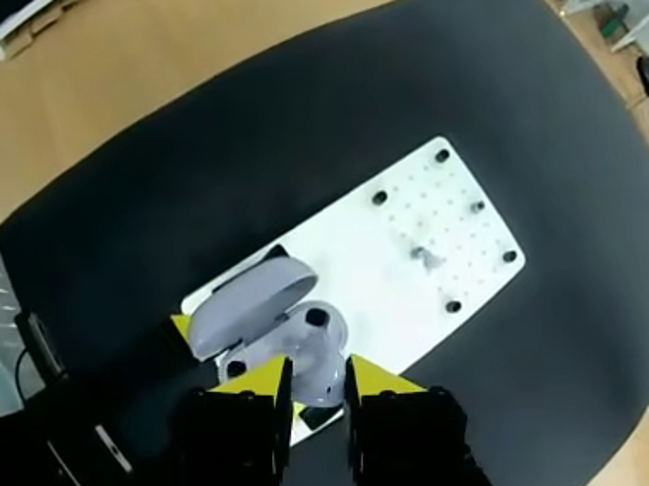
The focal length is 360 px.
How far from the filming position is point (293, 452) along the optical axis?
11.31 inches

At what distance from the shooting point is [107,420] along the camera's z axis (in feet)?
0.896

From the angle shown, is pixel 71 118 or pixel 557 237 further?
pixel 71 118

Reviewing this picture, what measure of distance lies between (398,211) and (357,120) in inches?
3.96

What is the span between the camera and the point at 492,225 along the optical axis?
0.334 metres

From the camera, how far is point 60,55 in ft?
3.590

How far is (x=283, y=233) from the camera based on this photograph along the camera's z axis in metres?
0.320

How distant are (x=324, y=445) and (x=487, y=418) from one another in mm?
164

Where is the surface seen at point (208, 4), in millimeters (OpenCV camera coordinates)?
(-481, -969, 1190)

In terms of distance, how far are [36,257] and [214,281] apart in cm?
20.6

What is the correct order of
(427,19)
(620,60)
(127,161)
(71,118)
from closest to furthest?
(127,161) → (427,19) → (71,118) → (620,60)

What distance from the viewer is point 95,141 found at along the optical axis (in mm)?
1057

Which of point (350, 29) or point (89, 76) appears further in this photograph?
point (89, 76)

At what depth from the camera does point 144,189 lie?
0.314 metres

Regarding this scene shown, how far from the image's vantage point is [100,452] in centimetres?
11.0

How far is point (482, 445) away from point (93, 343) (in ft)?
1.296

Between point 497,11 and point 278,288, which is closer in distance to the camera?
point 278,288

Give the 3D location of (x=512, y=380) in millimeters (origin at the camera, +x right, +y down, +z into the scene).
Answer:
(192, 143, 317)

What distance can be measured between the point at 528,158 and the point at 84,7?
6.071 feet

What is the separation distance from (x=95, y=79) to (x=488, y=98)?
4.536 ft

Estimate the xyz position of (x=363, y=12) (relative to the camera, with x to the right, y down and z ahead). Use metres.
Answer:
(0.047, -0.276, 0.371)

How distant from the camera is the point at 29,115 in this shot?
1042mm

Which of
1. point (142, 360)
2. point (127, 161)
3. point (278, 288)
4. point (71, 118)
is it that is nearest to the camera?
point (278, 288)
